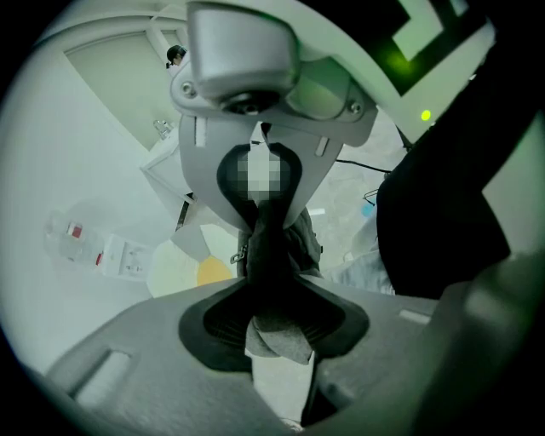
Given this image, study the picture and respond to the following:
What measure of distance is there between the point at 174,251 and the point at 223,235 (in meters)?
0.439

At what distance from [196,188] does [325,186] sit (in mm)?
1325

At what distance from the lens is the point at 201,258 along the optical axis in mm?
1004

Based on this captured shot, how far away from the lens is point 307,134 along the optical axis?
7.2cm

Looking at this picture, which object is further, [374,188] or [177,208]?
[177,208]

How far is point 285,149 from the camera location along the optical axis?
0.079 meters

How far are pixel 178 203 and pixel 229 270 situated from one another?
4.034ft

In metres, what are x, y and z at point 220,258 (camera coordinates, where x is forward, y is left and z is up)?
(0.992, 0.444, -0.355)

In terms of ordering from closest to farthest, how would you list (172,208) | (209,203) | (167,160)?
(209,203), (167,160), (172,208)

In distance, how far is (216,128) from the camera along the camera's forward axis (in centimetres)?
6.1

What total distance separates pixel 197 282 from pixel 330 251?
1.156 metres

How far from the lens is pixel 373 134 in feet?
4.543

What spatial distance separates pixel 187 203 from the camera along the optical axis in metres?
1.643

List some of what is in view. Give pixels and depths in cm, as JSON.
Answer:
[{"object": "seat", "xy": [184, 268], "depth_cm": 89.1}]

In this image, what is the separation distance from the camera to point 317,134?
0.228ft

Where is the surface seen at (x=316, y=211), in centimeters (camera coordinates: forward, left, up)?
(115.8, -39.6, 3.9)

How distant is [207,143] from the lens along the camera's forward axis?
66mm

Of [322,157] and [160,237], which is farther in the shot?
[160,237]
